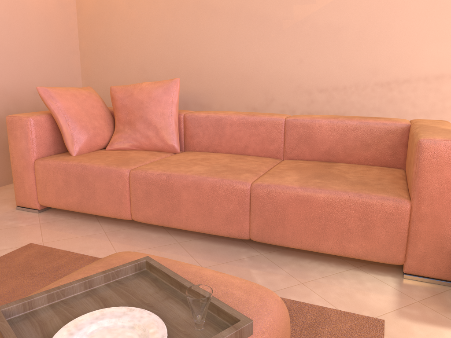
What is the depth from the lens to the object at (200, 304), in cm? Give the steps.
Opposite edges: (206, 285), (195, 329)
Physical size parallel to the image plane ≈ 10.1 cm
Size in the image = √((206 - 195)² + (329 - 285)²) = 45 px
Focal length ≈ 390 px
Depth = focal length × physical size / size in the image = 390 × 10.1 / 45 = 87.5 cm
